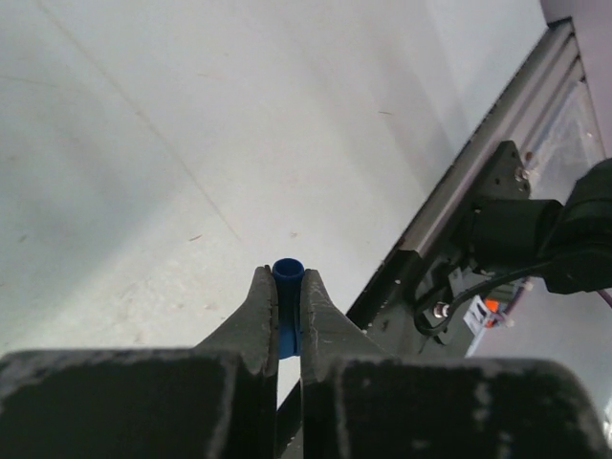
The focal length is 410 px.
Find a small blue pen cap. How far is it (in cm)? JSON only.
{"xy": [287, 278], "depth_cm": 12.8}
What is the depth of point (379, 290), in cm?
30.2
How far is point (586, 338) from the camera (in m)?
0.56
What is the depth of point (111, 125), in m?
0.19
